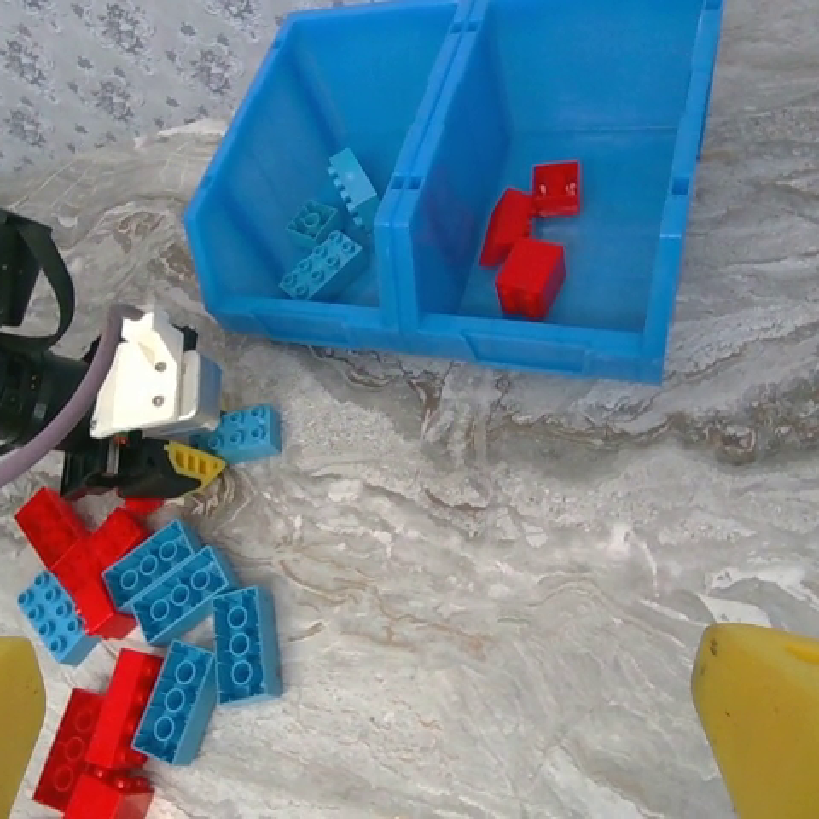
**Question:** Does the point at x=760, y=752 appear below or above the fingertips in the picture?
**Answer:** Below.

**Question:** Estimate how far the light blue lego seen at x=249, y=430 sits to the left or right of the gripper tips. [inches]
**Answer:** Left: 3.0 in.

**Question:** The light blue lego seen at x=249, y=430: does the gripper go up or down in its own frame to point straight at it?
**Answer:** Down.

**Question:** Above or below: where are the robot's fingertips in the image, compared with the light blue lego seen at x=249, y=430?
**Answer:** Below.

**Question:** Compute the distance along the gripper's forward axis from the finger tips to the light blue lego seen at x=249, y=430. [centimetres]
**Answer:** 34.1 cm.

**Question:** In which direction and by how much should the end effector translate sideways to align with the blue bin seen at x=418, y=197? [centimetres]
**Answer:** Right: 3.4 cm.

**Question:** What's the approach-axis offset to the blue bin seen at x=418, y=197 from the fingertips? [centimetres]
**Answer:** 32.8 cm.

